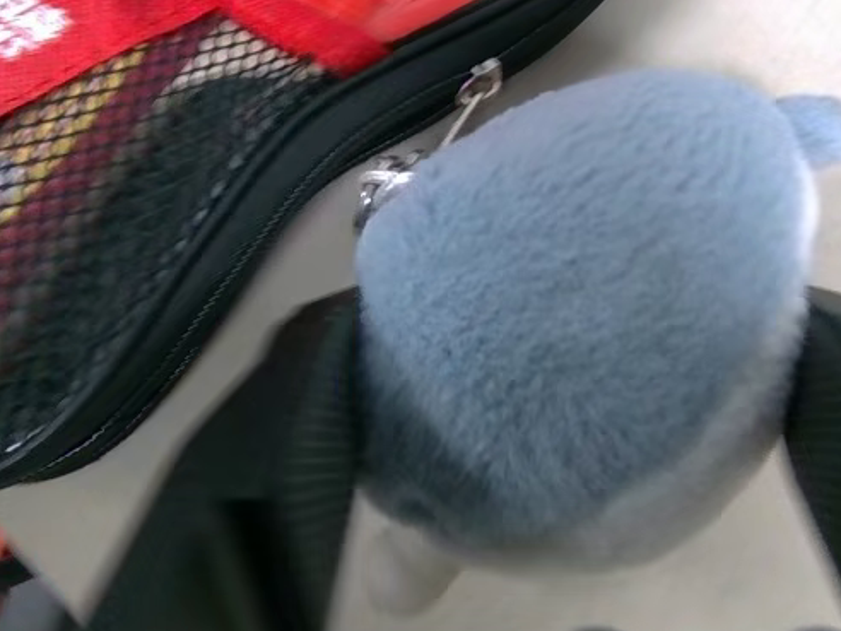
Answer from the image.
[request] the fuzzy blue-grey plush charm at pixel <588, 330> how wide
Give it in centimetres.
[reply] Around 5.3 centimetres.
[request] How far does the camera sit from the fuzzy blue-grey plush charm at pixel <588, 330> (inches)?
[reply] Around 2.9 inches.
